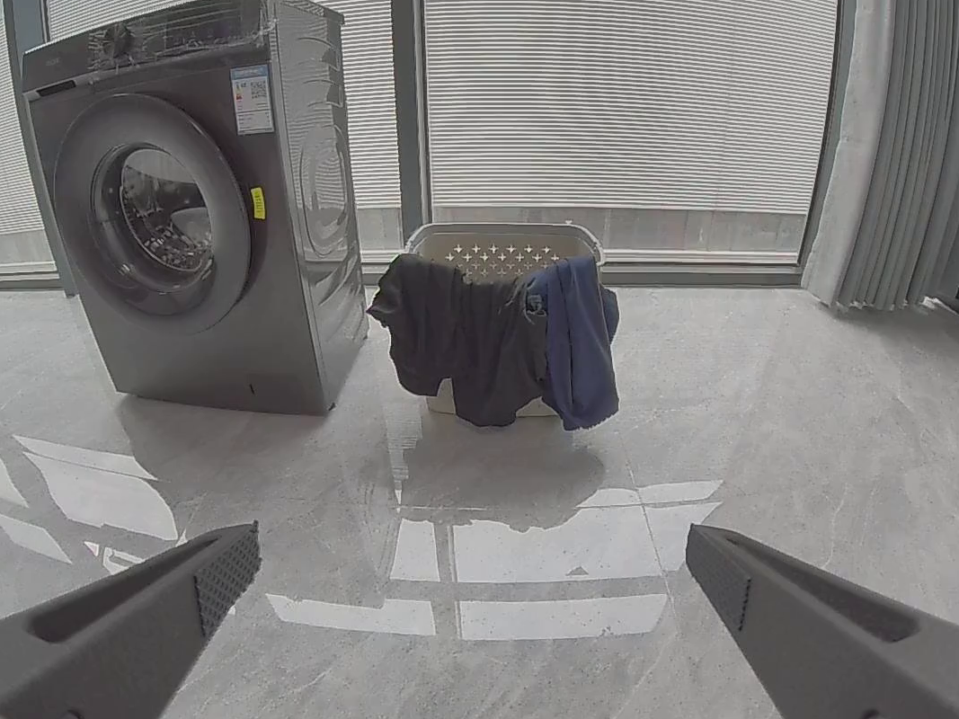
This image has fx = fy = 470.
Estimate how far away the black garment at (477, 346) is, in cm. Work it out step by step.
Actual size ≈ 28.4 cm
Opposite edges: (385, 327), (546, 361)
Size in the image = √((546 − 385)² + (361 − 327)²) = 165 px
Distance from the camera = focal length × actual size ÷ size in the image = 470 × 28.4 ÷ 165 = 80.9 cm
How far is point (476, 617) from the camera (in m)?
0.574
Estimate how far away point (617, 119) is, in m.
1.412
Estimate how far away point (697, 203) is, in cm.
151.5
